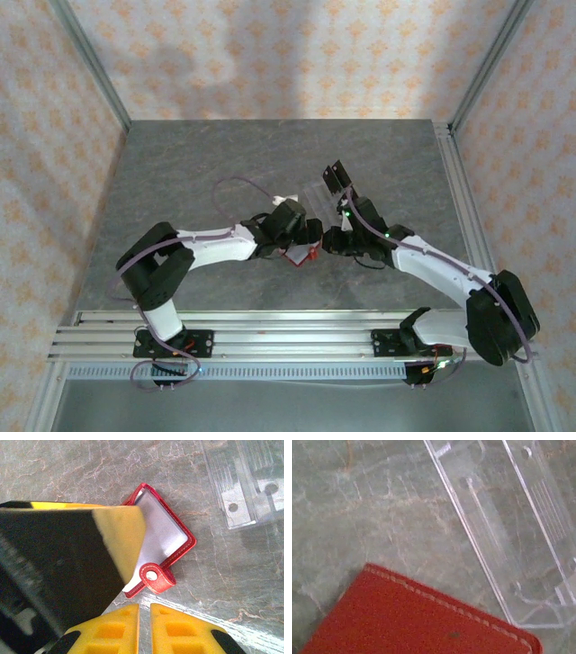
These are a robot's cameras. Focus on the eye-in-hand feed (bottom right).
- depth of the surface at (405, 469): 0.159 m
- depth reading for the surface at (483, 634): 0.096 m
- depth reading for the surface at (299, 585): 0.133 m
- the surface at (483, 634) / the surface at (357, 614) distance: 0.047 m
